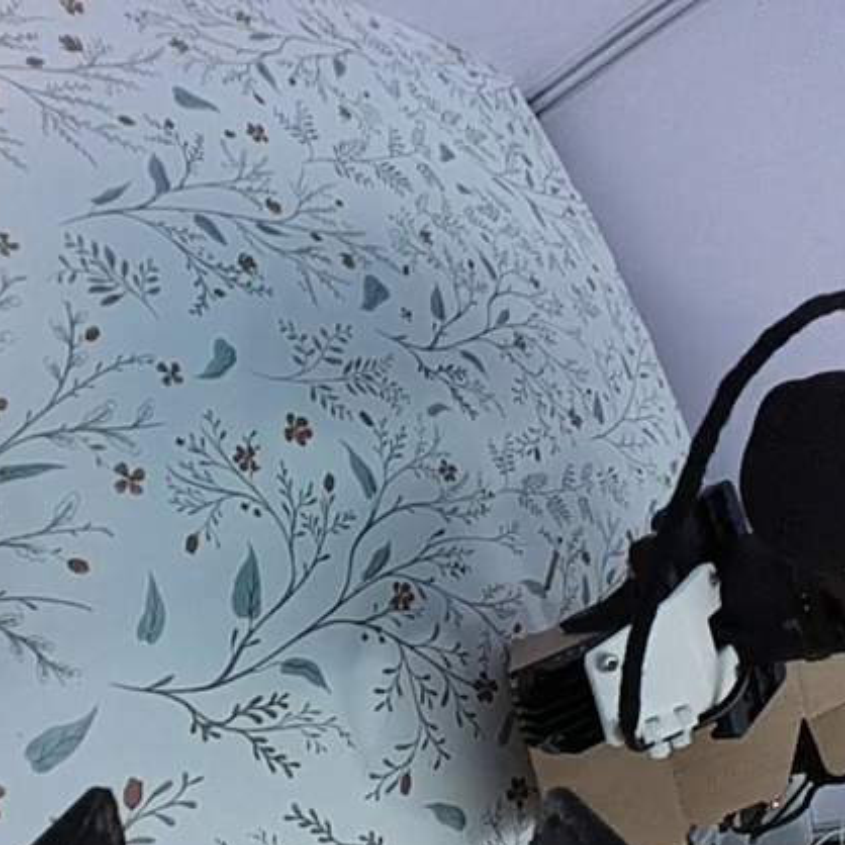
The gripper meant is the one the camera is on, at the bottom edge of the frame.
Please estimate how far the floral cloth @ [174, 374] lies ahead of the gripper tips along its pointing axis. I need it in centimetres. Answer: 22.2
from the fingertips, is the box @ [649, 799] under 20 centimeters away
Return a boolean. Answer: False
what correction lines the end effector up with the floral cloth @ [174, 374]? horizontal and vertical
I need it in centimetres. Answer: left by 6.8, up by 0.3
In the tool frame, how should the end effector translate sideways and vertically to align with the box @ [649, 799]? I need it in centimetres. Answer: right by 14.9, down by 16.5
